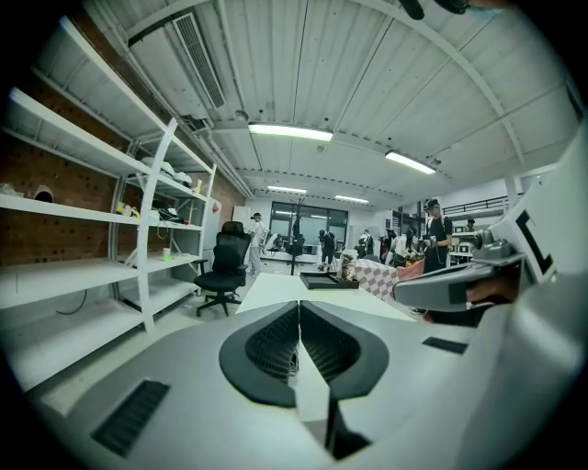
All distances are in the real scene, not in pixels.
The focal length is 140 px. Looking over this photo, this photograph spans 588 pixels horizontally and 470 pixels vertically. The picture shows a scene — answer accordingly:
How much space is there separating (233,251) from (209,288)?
598mm

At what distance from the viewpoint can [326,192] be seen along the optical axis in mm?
4580

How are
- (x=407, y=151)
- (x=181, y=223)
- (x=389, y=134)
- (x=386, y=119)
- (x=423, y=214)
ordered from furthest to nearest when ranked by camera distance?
(x=423, y=214) > (x=407, y=151) > (x=389, y=134) > (x=386, y=119) > (x=181, y=223)

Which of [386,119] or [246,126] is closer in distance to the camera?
[386,119]

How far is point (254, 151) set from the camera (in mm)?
2851

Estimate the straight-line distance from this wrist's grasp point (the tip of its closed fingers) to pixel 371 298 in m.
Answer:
0.631

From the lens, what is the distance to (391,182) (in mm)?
3386

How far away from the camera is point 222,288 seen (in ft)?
4.226

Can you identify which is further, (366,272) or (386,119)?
(386,119)

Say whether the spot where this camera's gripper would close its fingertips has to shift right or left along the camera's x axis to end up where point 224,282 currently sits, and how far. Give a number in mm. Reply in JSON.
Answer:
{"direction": "left", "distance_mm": 793}

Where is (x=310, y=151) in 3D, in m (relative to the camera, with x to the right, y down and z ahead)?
(0.296, -1.758, 2.693)

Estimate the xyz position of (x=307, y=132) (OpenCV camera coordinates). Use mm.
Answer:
(155, -1404, 1679)

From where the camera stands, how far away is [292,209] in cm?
475.9

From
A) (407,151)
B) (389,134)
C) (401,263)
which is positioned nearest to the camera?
(389,134)

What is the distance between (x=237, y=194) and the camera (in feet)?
14.735

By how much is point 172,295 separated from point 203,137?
2418mm

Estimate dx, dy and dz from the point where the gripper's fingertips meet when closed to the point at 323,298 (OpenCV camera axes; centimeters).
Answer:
(11.2, 23.0, 45.4)

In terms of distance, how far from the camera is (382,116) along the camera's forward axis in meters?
1.462

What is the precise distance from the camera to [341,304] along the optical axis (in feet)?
1.705

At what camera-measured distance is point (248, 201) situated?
4924mm

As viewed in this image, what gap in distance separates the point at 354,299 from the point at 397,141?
2809 millimetres

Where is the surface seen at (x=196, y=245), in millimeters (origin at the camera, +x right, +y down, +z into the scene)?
(-1470, 177, 1787)

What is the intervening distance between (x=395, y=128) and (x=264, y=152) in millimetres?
2640

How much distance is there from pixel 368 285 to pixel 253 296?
1.271 m

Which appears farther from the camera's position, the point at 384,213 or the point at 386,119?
the point at 384,213

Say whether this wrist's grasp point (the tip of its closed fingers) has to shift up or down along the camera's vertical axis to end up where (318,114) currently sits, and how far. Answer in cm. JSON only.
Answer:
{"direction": "up", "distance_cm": 185.0}

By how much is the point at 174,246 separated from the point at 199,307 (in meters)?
1.078
